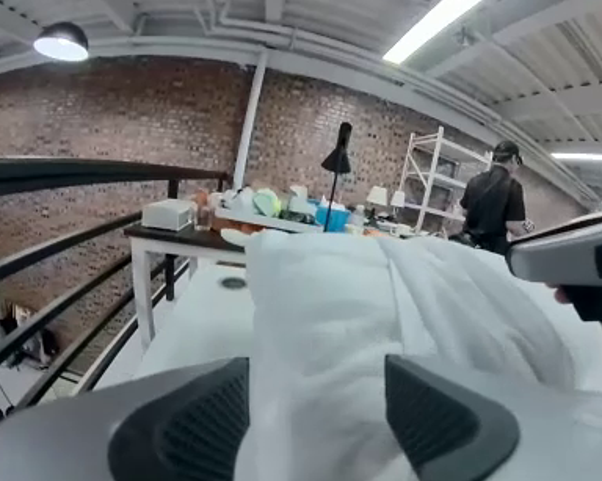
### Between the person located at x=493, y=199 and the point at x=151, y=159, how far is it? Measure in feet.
distance from the point at x=151, y=159 to the person located at x=493, y=199 is roughly 11.5 feet

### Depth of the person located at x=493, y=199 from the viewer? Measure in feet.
The picture puts the person located at x=493, y=199 at a depth of 4.2 feet.

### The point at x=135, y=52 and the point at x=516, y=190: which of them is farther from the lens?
When the point at x=135, y=52 and the point at x=516, y=190 are compared by camera distance, the farther is the point at x=135, y=52.

